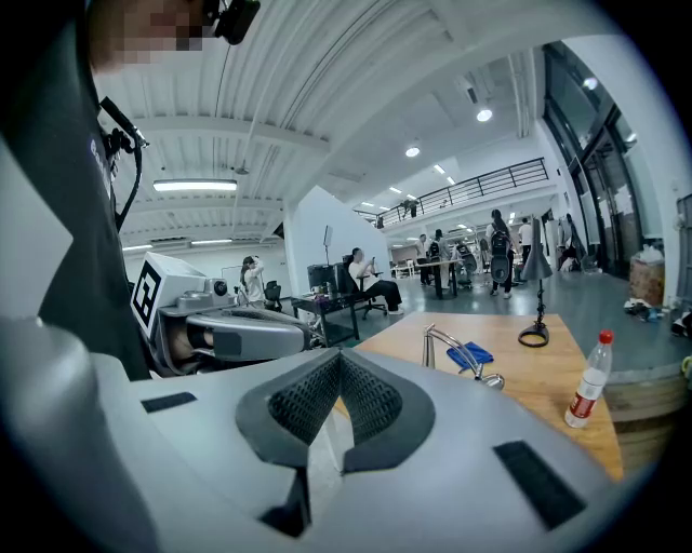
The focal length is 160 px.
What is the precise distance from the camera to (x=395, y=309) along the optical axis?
278.3 cm

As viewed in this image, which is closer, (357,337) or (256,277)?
(357,337)

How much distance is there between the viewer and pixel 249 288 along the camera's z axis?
242.8cm

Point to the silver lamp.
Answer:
[493, 381]

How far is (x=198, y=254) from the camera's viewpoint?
345.1 cm

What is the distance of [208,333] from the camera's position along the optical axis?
101mm

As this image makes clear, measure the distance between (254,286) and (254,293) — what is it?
108mm

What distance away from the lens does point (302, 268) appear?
3237mm

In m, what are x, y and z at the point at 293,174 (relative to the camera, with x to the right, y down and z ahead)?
(-0.783, -1.557, 2.315)

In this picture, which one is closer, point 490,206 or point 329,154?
point 329,154

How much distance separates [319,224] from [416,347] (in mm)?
3220

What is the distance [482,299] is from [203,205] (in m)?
5.300

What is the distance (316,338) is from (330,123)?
2.859 metres

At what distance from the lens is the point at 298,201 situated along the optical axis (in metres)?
2.910

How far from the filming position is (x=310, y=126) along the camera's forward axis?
4.869 ft

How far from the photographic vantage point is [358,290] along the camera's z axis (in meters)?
2.874

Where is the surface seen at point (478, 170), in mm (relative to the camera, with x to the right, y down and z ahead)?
(4378, -3313, 3866)

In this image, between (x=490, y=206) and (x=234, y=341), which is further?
(x=490, y=206)
